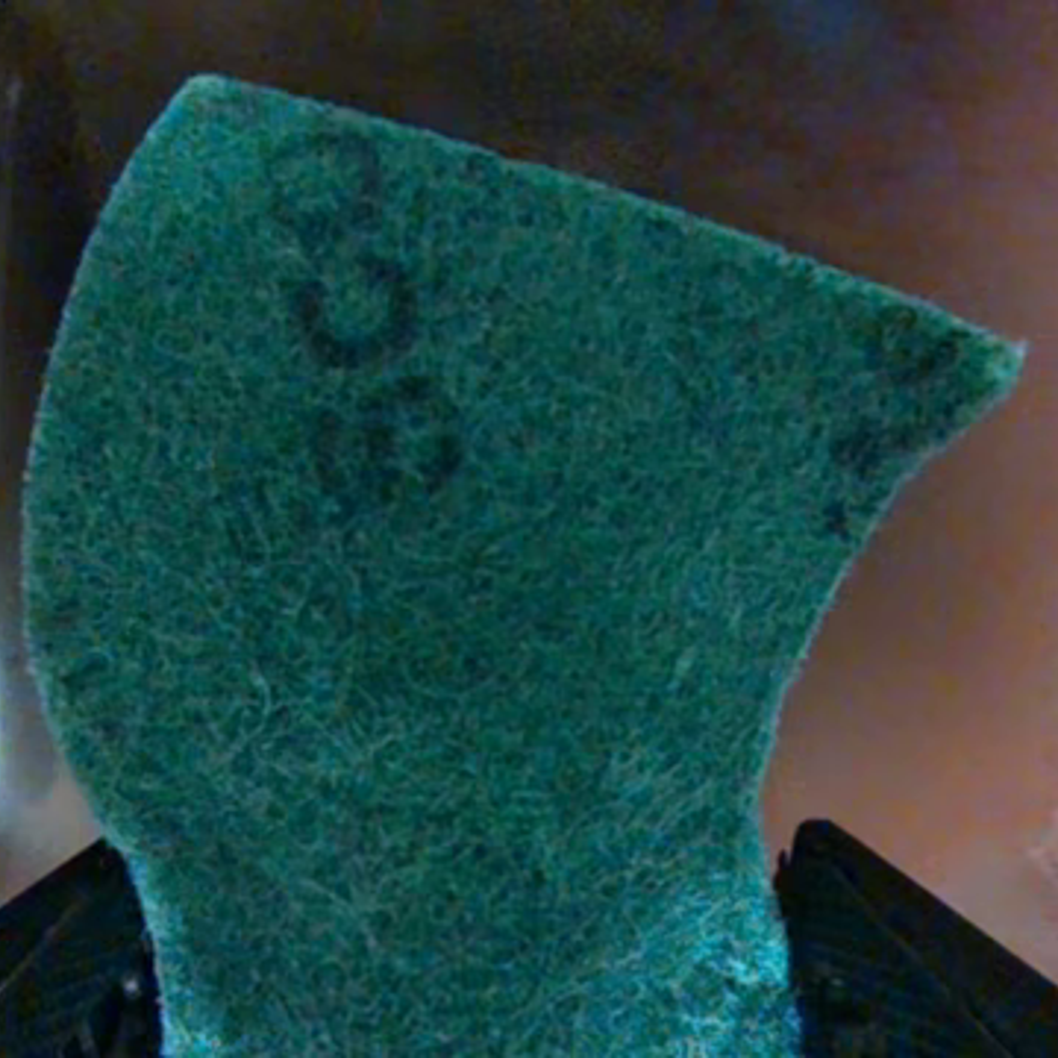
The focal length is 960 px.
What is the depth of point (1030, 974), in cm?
6.4
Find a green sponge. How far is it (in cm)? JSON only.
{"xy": [486, 436], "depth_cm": 6.9}
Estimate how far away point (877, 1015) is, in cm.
7.3
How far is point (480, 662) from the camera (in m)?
0.073
